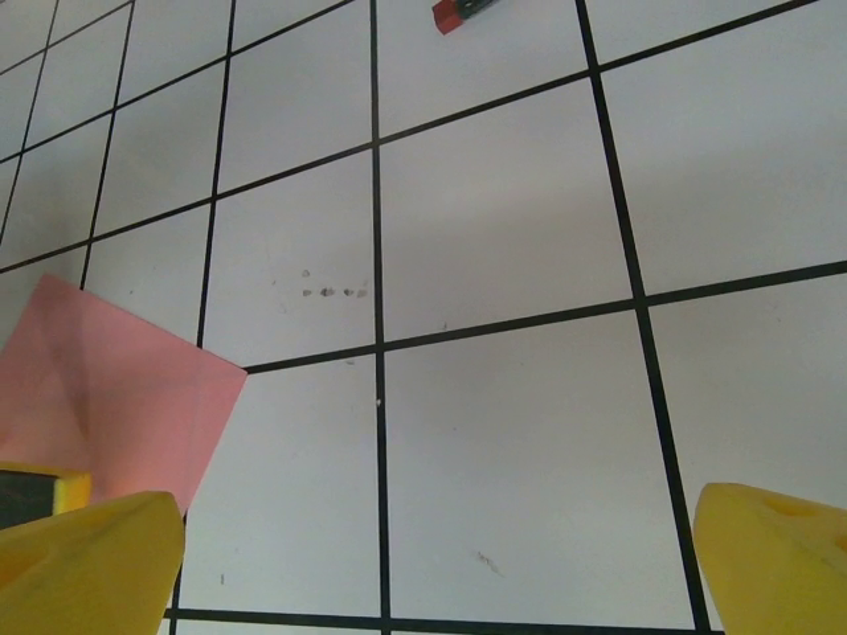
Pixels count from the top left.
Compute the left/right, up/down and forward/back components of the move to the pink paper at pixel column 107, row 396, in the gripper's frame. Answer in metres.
Go 0.17 meters left, 0.08 meters down and 0.16 meters forward.
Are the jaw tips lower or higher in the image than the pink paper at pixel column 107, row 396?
The jaw tips are lower in the image.
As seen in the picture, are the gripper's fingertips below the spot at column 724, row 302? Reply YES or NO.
YES.
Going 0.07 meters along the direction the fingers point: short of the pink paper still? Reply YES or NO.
YES
